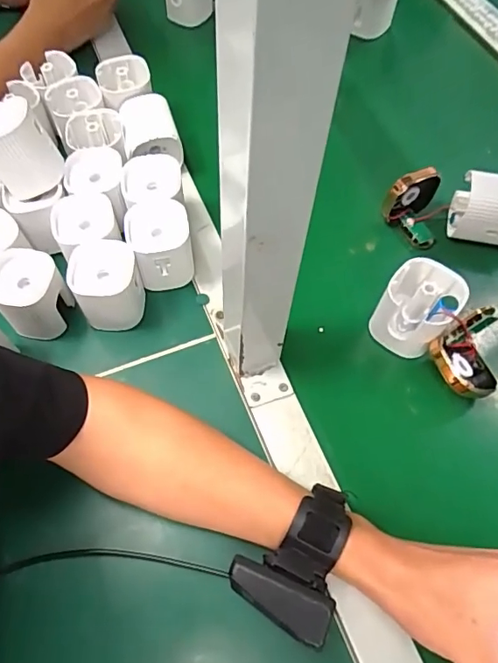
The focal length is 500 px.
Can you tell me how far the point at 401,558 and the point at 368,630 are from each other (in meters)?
0.070

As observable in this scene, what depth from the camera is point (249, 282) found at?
0.299 m

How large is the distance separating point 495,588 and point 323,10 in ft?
1.003

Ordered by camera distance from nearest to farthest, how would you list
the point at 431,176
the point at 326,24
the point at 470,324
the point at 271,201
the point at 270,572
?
the point at 326,24
the point at 271,201
the point at 270,572
the point at 470,324
the point at 431,176

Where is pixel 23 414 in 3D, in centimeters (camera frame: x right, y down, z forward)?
(-14.0, 5.1, 29.1)

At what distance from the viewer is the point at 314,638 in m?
0.306

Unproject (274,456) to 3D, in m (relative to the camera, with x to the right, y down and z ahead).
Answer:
(0.018, 0.100, 0.399)

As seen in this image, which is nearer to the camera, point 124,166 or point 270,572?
point 270,572

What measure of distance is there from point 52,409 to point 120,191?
8.70 inches

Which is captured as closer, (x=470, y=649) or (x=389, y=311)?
(x=470, y=649)

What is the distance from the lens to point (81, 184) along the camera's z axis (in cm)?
45.6

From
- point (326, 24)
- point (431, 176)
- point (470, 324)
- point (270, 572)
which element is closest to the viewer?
point (326, 24)

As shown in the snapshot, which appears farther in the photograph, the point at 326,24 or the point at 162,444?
the point at 162,444

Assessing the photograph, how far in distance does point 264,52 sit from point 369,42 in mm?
567

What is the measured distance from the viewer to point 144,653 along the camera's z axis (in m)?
0.340

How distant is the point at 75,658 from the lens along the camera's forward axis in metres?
0.335

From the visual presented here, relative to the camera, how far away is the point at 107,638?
343 millimetres

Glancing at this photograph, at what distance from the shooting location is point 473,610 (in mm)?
296

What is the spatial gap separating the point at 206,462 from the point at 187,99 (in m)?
0.492

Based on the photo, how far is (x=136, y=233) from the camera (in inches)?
17.02

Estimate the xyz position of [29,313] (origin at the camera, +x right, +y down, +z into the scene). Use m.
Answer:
(-0.184, -0.015, 0.395)

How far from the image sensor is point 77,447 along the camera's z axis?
0.330 metres

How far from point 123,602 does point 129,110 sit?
1.492 feet
